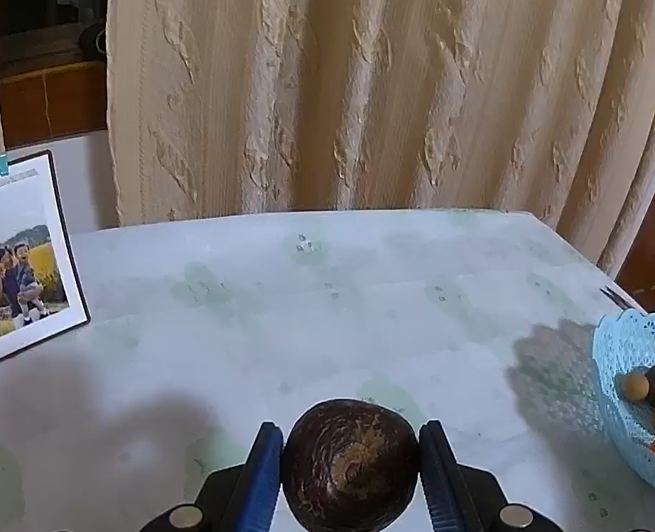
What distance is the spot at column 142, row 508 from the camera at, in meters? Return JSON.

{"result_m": 0.20}

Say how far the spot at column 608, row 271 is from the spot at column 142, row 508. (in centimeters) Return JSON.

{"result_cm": 119}

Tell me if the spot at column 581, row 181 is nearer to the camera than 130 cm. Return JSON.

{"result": true}

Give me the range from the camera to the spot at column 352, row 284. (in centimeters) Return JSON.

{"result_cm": 41}

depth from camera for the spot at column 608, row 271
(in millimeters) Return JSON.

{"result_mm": 1012}

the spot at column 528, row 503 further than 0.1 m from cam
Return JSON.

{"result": true}

